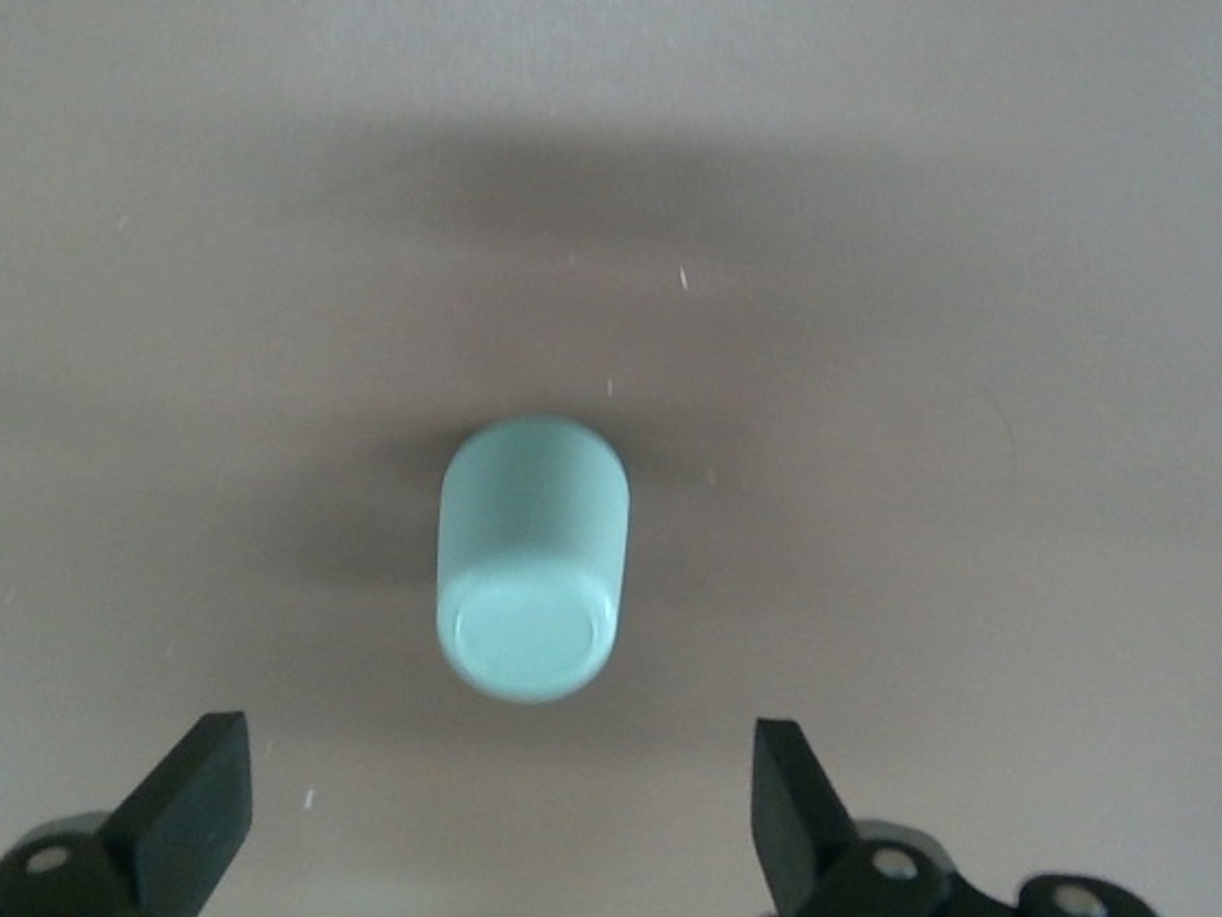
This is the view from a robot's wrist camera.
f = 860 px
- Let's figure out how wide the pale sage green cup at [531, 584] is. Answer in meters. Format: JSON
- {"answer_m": 0.062}
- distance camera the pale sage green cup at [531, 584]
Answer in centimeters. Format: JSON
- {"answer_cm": 24.9}
